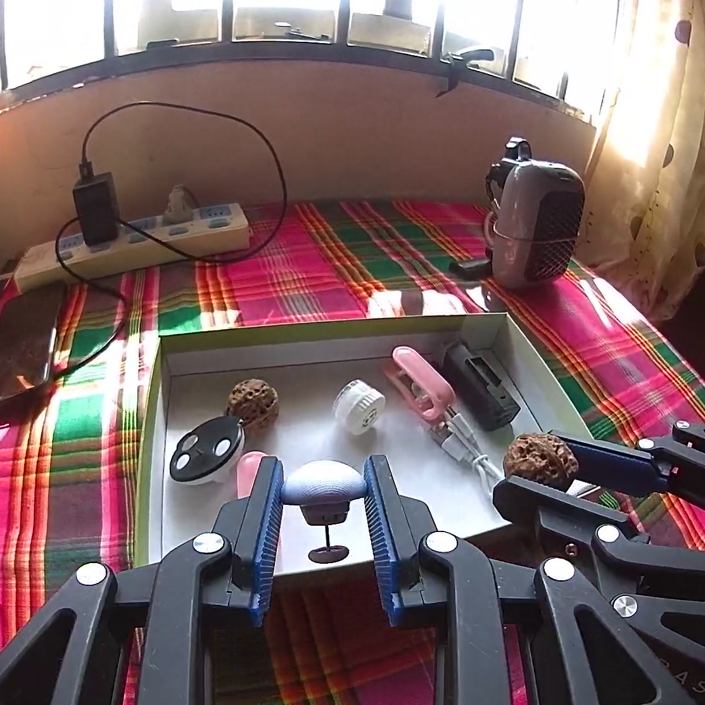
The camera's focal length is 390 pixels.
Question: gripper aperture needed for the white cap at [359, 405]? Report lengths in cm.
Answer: 2.6 centimetres

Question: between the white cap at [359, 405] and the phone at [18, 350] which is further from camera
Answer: The phone is more distant.

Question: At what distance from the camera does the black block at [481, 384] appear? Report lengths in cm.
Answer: Maybe 22.9 centimetres.

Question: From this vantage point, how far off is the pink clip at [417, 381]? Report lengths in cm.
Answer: Around 22.5 centimetres.

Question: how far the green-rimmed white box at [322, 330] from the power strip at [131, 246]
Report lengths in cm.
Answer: Roughly 22.7 centimetres.

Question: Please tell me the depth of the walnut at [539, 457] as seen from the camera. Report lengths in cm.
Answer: Approximately 12.3 centimetres.

